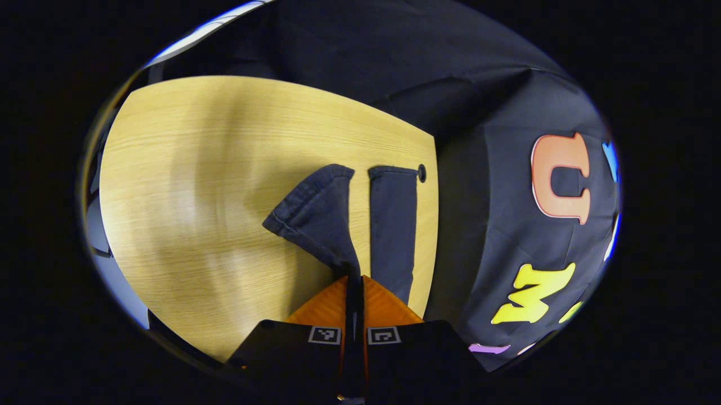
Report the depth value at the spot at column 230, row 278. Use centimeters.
15.4cm

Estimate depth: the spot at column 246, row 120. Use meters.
0.159m

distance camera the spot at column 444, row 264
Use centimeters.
62.6cm

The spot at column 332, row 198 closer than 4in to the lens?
no

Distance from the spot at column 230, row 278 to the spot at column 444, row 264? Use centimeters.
69.5cm

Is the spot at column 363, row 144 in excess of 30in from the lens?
no

